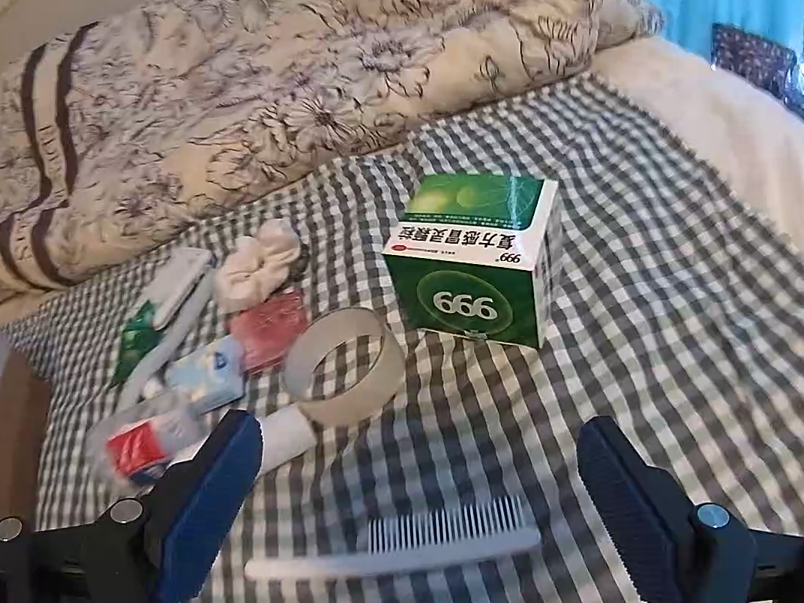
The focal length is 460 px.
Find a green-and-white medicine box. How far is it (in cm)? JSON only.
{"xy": [473, 247], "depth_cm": 25.1}
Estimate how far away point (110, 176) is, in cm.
56.3
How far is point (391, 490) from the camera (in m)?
0.254
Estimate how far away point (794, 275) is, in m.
0.242
